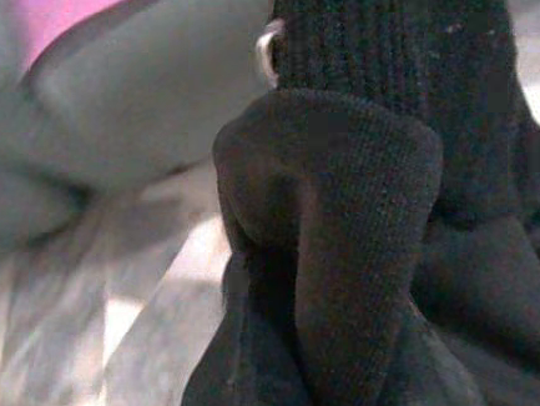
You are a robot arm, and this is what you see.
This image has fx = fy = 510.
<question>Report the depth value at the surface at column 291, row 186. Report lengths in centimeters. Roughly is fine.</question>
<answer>Around 7 centimeters.</answer>
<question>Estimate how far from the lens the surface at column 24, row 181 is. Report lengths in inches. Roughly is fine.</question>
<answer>37 inches from the camera.</answer>
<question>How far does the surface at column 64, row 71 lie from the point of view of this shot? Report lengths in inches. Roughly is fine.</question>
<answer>Around 27 inches.</answer>
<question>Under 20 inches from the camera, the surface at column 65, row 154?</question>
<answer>No</answer>
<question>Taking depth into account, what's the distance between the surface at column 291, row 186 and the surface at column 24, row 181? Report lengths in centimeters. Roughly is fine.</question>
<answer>Roughly 98 centimeters in a straight line.</answer>
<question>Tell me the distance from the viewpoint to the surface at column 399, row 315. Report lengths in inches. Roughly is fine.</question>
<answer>Depth: 2 inches.</answer>
